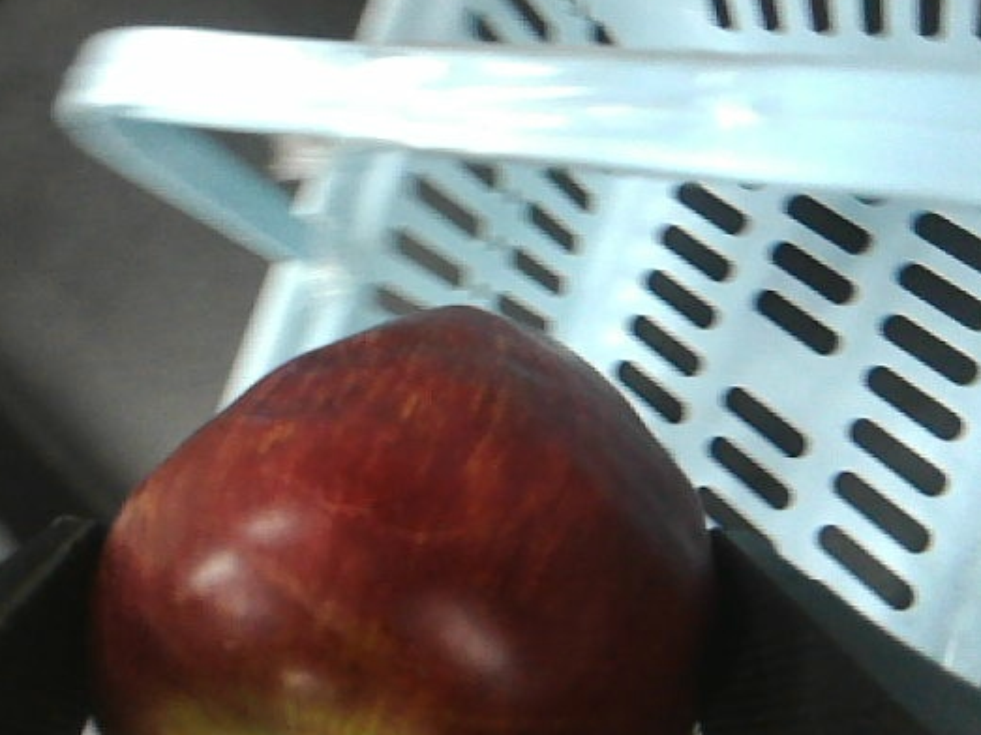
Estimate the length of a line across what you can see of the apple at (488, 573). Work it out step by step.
True span ≈ 7.0 cm
Opposite edges: (98, 573), (711, 573)
Apparent span = 711 - 98 = 613 px
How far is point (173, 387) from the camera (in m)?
0.48
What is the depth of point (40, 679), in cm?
9.7
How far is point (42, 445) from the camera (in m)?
0.49
